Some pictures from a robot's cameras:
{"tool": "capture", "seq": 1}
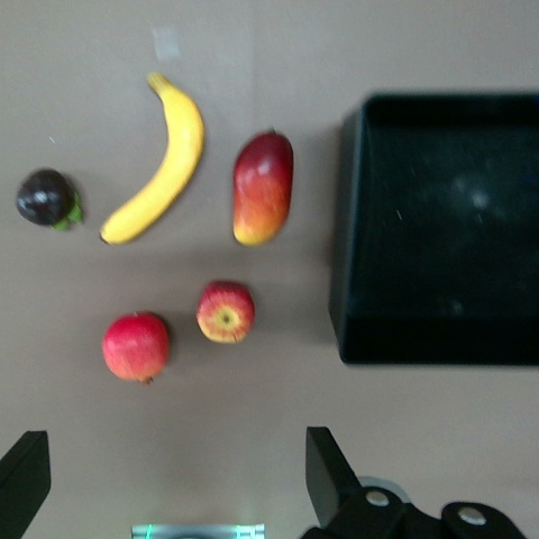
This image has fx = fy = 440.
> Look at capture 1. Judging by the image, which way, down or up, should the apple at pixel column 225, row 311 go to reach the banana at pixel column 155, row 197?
up
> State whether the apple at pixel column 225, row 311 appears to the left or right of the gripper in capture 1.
right
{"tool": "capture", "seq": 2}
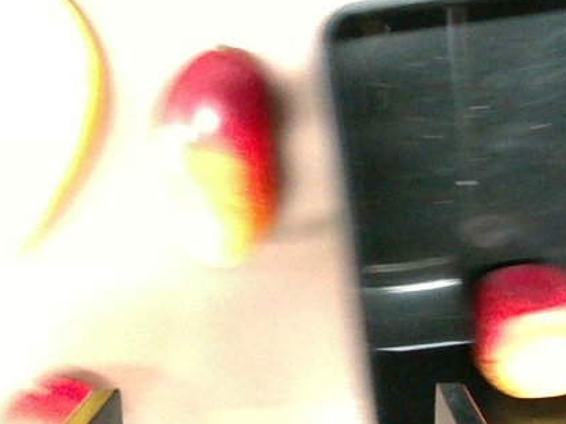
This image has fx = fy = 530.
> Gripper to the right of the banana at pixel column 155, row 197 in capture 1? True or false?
True
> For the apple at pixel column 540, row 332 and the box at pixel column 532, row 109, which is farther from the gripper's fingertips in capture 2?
box
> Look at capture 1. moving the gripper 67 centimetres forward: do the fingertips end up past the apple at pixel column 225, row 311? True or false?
True
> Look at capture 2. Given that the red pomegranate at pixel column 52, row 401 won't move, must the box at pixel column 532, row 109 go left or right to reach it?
left
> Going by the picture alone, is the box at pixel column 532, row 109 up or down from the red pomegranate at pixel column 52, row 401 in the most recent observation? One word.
up
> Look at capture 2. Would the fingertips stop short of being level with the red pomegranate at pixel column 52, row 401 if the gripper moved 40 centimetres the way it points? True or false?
False
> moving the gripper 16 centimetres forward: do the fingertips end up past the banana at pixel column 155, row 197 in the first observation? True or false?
False
